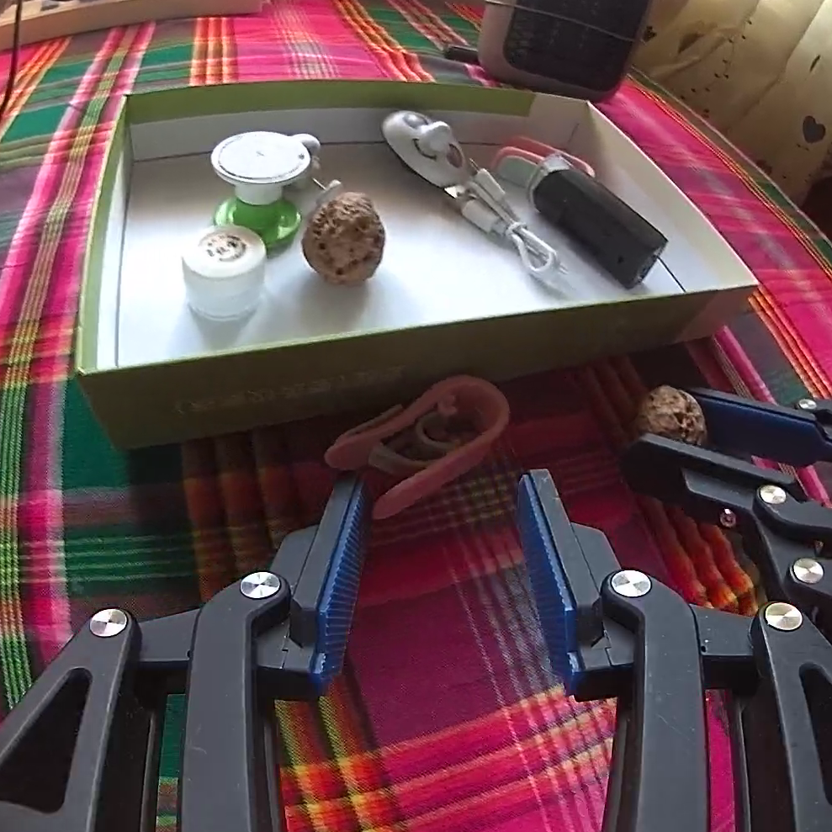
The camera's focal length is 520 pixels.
<question>Which way should the box at (145, 378) slide to get farther from the centre of the photo, left or right? Answer in JSON.</question>
<answer>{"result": "left"}</answer>
<question>If this photo were printed across a two-page spread, which page would the box at (145, 378) be on, left or right? Answer in JSON.</question>
<answer>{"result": "left"}</answer>
